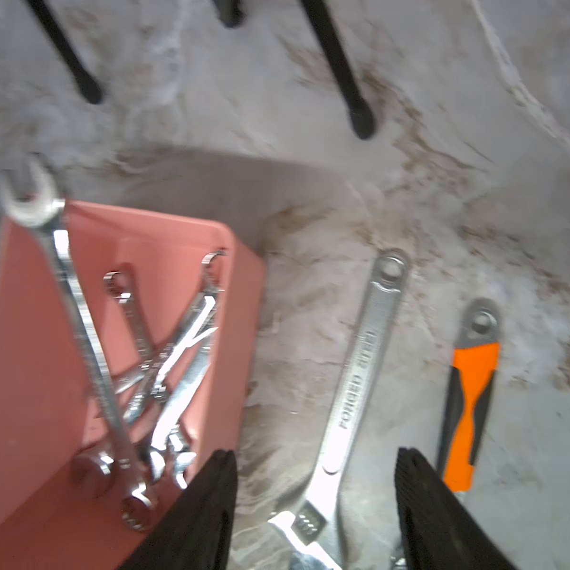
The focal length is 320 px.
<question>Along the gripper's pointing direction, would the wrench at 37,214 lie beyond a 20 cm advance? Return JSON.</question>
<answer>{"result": false}</answer>
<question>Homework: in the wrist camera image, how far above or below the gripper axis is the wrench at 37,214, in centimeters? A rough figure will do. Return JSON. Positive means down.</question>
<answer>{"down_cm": -4}</answer>
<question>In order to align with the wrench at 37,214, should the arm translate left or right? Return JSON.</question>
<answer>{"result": "left"}</answer>
